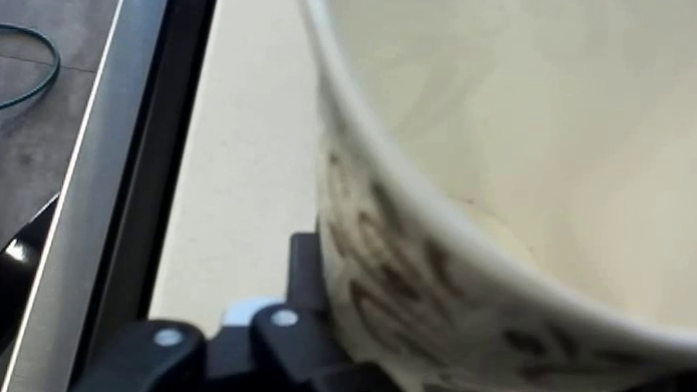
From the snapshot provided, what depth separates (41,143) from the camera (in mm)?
1101

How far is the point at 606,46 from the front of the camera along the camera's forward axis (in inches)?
5.50

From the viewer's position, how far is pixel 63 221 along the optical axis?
0.764 feet

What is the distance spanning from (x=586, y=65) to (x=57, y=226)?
0.552 ft

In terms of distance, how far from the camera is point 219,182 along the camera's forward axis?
0.199 meters

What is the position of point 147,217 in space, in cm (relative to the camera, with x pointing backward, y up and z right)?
(-23.5, -0.7, -6.5)

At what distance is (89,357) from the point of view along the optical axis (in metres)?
0.209

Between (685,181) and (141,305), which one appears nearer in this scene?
(685,181)

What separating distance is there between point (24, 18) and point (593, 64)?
1.246m

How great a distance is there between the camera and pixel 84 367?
0.208 metres

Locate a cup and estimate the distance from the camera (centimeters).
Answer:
(594,99), 14.9 centimeters

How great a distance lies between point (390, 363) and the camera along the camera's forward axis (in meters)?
0.121

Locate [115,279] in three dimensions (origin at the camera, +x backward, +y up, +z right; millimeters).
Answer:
(-224, -26, -72)

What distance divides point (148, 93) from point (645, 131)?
0.173 meters

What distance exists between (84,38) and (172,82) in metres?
1.036

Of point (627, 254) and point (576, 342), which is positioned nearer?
point (576, 342)

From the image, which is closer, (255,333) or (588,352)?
(588,352)

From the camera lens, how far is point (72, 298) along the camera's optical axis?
0.719 feet
